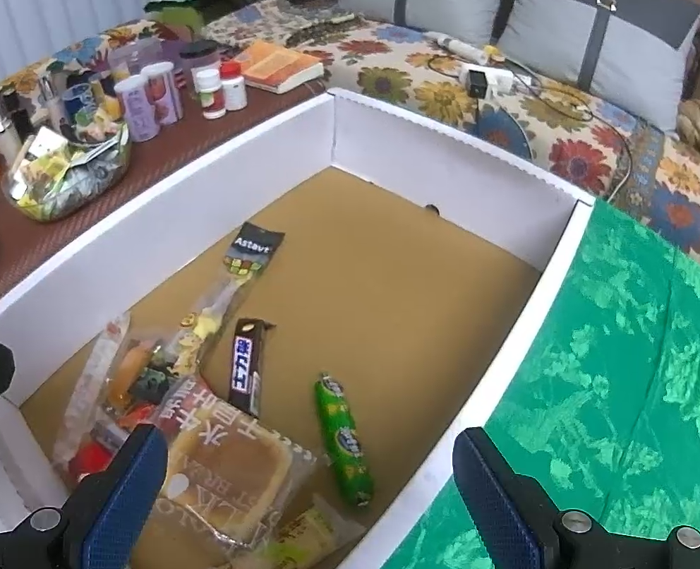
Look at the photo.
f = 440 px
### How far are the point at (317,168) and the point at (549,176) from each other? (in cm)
27.0

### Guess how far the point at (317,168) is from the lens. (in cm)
51.5

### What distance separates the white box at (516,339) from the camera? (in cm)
25.2

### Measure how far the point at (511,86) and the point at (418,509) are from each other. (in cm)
100.2

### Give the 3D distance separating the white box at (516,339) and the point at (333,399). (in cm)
13.8

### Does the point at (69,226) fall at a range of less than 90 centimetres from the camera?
Yep.

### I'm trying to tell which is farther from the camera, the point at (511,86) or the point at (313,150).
point at (511,86)

